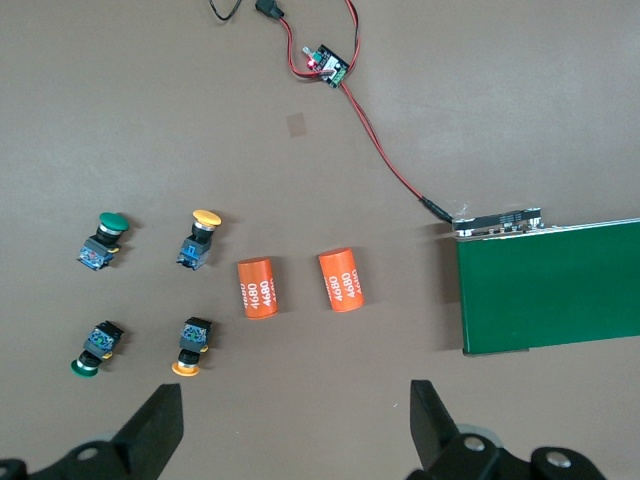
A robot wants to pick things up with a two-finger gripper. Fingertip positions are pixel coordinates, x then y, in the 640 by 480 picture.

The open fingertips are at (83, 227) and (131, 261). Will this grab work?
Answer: Yes

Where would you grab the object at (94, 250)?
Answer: [[91, 230], [126, 251]]

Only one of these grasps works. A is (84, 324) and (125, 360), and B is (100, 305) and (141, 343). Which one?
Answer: A

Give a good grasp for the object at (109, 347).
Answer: [[85, 337], [117, 359]]

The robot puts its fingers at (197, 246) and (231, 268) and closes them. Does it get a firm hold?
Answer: No

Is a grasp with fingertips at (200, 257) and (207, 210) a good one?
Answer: No

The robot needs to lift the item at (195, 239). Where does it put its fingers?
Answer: [[185, 231], [218, 246]]

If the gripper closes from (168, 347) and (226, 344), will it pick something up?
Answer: Yes

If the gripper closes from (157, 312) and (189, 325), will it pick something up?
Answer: No

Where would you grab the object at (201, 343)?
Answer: [[176, 338], [214, 351]]

